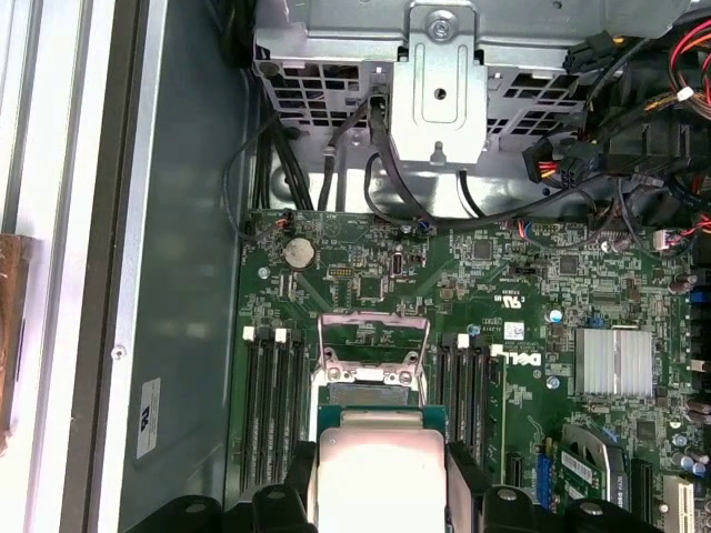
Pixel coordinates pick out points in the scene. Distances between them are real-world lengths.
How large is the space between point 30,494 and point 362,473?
29.9 cm

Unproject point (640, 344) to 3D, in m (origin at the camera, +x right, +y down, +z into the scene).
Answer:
(0.184, 0.047, 0.281)

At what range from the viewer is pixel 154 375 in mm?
185

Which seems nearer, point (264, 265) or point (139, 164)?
point (139, 164)

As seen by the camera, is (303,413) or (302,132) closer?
(303,413)

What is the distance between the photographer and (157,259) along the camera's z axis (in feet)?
0.570

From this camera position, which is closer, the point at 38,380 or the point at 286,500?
the point at 286,500

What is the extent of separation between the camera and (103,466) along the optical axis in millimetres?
141

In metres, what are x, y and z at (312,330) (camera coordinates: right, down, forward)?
(-0.029, 0.039, 0.293)

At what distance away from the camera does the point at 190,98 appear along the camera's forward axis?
19.4 cm

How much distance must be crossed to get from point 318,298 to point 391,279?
0.167 feet

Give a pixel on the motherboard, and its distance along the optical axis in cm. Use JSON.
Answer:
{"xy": [500, 279], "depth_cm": 29.5}

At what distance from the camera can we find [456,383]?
28.4cm

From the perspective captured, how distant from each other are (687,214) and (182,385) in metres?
0.328

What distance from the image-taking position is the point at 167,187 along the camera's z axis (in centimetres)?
17.3

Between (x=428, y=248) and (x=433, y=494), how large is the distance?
0.179 meters

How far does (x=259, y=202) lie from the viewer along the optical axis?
1.038 ft

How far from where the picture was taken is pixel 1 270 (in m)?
0.311
